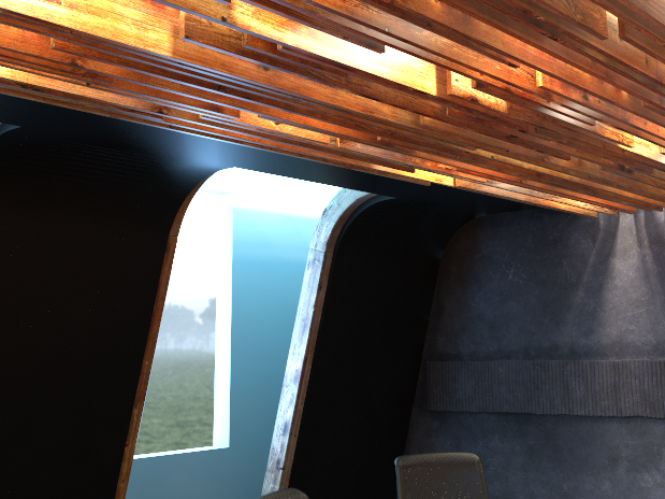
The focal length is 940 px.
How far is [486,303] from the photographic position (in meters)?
8.69

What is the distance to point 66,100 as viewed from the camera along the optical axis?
13.4 ft

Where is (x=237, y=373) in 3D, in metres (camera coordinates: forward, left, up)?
(8.62, 0.83, -1.09)

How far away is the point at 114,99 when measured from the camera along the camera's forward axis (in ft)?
13.4

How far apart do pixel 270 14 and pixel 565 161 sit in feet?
9.60

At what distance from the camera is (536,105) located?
13.9 feet

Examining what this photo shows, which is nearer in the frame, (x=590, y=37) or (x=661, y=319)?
(x=590, y=37)

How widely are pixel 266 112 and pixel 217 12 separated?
1.27 m

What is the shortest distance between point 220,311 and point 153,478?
5.14 feet

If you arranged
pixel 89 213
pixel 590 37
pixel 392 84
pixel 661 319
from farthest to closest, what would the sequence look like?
pixel 661 319, pixel 89 213, pixel 392 84, pixel 590 37

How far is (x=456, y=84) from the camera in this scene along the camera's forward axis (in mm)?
3985

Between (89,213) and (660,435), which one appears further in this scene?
(660,435)

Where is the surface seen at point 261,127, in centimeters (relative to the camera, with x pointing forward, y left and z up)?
(456, 34, 59)

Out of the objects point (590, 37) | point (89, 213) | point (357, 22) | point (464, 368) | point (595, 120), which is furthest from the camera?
point (464, 368)

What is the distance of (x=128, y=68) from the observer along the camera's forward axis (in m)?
3.56

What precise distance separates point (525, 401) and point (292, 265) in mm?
2547

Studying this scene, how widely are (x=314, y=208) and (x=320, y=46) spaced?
6.15 metres

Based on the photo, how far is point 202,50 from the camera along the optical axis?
3545 millimetres

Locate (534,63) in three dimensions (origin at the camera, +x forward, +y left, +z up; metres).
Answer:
(3.53, -0.78, 0.71)

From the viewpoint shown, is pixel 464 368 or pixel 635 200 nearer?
pixel 635 200

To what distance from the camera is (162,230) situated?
650 centimetres

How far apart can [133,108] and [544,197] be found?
143 inches

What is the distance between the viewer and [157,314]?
6.66 m
